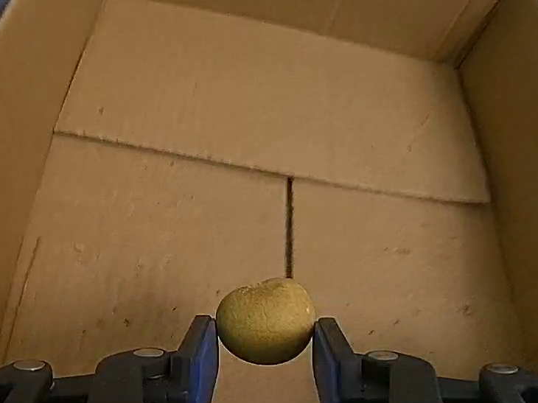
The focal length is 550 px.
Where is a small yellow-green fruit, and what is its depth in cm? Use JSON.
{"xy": [265, 319], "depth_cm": 13.6}
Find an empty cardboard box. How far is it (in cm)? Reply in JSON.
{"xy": [210, 177], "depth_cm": 29.3}
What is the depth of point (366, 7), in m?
0.355
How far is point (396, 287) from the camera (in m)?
0.282
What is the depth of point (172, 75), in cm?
32.2
